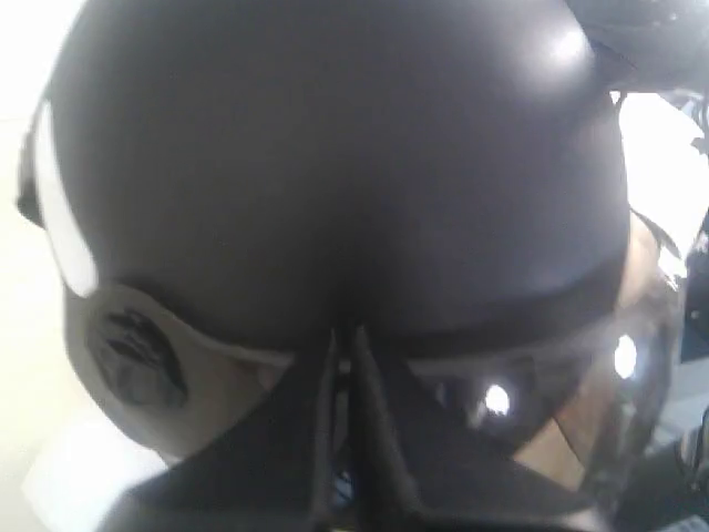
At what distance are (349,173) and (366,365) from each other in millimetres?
45

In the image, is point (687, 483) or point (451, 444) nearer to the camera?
point (451, 444)

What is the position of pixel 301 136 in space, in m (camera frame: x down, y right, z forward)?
(-0.024, -0.011, 0.123)

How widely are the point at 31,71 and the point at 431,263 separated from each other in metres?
0.582

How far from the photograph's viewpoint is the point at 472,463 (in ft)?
0.211

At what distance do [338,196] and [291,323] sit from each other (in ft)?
0.105

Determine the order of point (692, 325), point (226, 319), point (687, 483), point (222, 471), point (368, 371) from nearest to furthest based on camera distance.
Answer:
1. point (222, 471)
2. point (368, 371)
3. point (226, 319)
4. point (687, 483)
5. point (692, 325)

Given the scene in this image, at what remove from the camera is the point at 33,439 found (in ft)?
1.335

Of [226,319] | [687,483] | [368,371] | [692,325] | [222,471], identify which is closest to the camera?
[222,471]

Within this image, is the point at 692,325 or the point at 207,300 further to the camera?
the point at 692,325

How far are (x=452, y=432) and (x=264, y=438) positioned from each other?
0.082 feet

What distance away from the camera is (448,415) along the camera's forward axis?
0.261 feet

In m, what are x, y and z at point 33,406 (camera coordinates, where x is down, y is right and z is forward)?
(0.126, -0.245, 0.423)

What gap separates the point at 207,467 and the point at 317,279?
2.58 inches

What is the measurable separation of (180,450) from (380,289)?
79mm

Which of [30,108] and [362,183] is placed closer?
[362,183]

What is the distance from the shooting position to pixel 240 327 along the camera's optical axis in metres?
0.133

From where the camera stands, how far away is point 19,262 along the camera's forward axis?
501 mm

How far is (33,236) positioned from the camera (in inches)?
20.66

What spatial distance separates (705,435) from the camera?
487 mm

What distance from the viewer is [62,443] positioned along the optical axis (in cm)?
41.2

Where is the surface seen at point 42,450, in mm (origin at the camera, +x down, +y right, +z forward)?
(153, -228, 404)

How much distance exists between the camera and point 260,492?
0.180 feet
